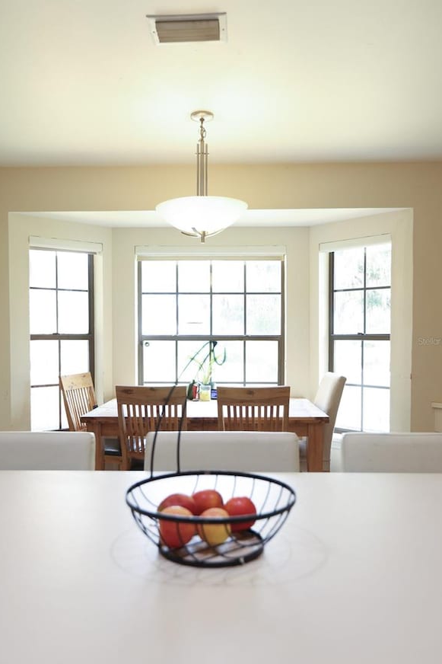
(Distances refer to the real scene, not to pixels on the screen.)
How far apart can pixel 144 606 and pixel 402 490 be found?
864 mm

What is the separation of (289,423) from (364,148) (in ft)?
5.67

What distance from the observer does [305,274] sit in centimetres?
388

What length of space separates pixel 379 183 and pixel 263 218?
32.9 inches

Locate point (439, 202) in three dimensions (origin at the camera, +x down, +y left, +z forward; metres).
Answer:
(-0.86, -1.45, 3.18)

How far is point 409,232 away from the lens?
323 centimetres

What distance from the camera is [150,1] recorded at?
1.62 meters

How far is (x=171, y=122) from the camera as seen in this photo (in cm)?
255

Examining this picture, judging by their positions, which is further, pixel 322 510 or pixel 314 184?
pixel 314 184

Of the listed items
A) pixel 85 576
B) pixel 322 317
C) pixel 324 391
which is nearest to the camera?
pixel 85 576

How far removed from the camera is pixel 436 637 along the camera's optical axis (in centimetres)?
66

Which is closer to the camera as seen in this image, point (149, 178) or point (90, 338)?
point (149, 178)

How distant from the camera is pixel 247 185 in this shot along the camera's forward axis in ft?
10.6

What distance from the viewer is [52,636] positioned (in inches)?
25.7

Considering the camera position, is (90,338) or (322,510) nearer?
(322,510)

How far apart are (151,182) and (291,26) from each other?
166 centimetres

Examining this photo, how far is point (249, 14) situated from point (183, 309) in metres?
2.53

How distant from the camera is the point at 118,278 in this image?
390 centimetres

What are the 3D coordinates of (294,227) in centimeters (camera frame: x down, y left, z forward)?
(-85, -60, 388)

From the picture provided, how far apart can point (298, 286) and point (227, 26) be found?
233 centimetres

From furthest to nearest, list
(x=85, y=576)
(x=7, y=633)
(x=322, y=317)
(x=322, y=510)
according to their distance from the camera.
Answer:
(x=322, y=317)
(x=322, y=510)
(x=85, y=576)
(x=7, y=633)

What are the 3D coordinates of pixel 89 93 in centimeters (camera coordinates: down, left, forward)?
(-111, 61, 222)

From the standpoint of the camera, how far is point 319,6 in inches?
65.1
